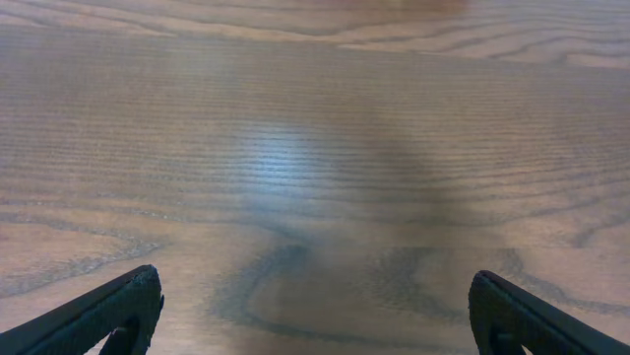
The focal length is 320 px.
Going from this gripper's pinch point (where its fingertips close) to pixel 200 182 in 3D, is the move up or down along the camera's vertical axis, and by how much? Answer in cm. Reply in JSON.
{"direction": "up", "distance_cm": 3.0}

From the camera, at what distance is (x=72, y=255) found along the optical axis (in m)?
0.176

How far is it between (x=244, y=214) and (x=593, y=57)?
0.365m

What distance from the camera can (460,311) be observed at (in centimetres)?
18.2

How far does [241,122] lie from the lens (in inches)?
9.10

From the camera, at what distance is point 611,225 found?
0.219m

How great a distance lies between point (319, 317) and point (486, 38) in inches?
11.81

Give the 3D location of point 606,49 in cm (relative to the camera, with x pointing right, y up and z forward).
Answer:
(29.7, 12.7, 31.9)

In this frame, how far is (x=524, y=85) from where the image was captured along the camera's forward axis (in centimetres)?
28.1

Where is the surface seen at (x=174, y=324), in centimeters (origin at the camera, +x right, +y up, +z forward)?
(-7.1, -7.7, 16.4)

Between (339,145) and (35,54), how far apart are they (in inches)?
9.59

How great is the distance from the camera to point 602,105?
0.913 ft

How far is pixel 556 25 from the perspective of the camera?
1.092ft

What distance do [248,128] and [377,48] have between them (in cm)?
14.3

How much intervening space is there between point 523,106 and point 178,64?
28.6 centimetres

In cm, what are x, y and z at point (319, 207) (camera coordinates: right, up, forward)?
(0.5, -2.0, 20.5)

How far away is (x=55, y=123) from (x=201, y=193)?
11.6 cm

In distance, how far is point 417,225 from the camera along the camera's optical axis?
20.5cm

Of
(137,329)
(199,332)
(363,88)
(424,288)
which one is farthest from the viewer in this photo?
(363,88)

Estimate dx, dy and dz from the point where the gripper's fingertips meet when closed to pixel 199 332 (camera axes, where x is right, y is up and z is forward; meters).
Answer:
(-0.058, -0.046, 0.069)

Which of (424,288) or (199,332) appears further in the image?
(424,288)

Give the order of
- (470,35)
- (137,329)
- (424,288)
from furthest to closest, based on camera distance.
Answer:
(470,35), (424,288), (137,329)

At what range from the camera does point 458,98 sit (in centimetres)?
26.5

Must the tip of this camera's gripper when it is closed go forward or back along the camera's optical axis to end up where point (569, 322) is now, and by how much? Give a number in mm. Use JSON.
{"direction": "back", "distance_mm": 31}

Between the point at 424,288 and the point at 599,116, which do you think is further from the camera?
the point at 599,116

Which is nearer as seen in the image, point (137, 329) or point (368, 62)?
point (137, 329)

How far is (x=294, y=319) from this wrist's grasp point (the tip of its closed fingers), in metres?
0.088
